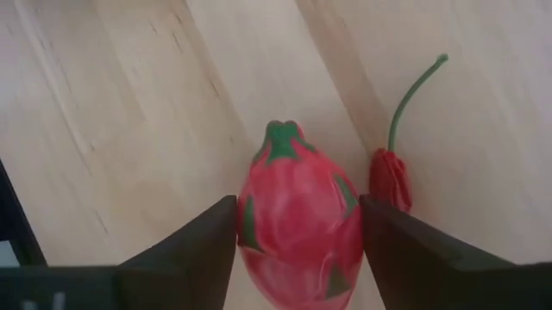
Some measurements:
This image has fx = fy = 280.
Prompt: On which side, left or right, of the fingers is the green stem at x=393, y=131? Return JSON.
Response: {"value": "right"}

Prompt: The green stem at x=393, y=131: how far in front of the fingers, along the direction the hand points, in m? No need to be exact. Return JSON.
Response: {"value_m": 0.02}

